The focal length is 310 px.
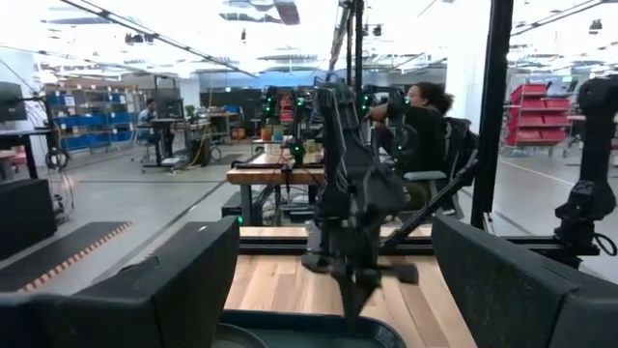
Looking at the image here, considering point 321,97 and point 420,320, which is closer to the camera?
point 420,320

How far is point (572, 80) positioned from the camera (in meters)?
5.05

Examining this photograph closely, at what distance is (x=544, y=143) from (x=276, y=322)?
6.36m

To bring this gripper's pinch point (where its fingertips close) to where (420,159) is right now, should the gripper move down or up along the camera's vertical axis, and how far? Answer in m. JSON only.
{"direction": "up", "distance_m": 0.131}

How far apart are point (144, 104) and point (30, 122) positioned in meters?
2.32

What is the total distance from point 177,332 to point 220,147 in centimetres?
607.0

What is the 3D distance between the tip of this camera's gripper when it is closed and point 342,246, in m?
0.36

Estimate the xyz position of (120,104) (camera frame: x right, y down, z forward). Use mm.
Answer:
(-3529, -1328, 5733)

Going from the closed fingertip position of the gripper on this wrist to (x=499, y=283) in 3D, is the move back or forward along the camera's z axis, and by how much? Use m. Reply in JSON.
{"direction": "back", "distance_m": 0.035}

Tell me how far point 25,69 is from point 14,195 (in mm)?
2638

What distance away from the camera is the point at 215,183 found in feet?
15.61

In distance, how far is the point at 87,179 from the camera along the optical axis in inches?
196.76

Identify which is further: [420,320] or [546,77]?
[546,77]

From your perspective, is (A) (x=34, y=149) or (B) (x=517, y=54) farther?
(B) (x=517, y=54)

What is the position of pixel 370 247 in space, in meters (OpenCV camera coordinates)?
(0.089, 0.107, 0.471)

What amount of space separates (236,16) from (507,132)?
506.1 cm

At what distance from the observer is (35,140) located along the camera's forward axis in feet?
12.01

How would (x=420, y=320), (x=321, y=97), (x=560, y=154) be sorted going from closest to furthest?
(x=420, y=320) < (x=321, y=97) < (x=560, y=154)

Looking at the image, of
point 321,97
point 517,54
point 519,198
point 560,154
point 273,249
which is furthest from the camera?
point 560,154

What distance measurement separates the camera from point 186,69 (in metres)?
5.58

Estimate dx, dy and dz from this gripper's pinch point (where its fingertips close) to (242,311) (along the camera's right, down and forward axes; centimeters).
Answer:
(-12.9, 21.5, 43.1)

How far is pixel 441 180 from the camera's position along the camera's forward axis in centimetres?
213.2

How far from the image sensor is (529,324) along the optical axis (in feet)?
0.22

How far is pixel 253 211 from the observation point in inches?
79.34

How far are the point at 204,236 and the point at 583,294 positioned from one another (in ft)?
0.28

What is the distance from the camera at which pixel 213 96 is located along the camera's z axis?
5696mm

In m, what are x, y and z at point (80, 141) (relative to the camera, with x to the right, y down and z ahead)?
(-4.160, -0.634, 5.586)
